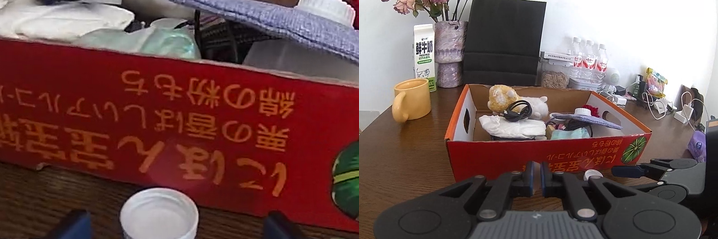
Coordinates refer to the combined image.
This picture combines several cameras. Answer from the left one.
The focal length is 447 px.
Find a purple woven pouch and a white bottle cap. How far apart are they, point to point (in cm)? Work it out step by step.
Purple woven pouch: at (267, 25), depth: about 17.0 cm
White bottle cap: at (159, 222), depth: about 16.8 cm
Difference in the image plane: about 8.7 cm
Depth difference = 17.0 - 16.8 = 0.2 cm
Distance = sqrt(difference in the image plane^2 + depth difference^2) = sqrt(8.7^2 + 0.2^2) = 8.7 cm
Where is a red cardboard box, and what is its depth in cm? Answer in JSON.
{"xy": [176, 124], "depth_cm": 15.8}
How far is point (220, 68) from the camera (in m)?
0.139
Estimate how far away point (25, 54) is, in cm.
15.6
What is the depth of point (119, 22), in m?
0.240
